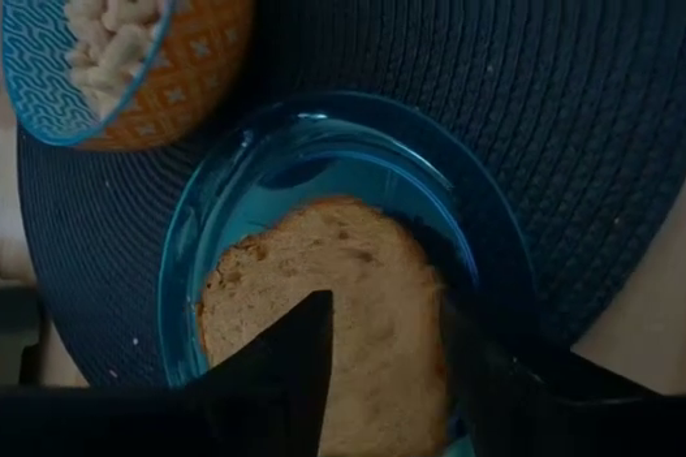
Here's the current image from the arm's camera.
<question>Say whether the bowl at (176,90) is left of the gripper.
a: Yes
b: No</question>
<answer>a</answer>
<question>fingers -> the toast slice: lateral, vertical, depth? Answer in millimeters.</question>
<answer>Left 15 mm / up 4 mm / forward 36 mm</answer>
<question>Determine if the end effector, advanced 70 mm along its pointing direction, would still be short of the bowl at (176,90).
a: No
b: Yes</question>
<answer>a</answer>
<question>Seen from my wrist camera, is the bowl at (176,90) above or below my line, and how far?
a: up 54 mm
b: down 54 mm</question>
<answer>a</answer>
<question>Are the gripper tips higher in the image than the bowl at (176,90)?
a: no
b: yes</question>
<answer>a</answer>
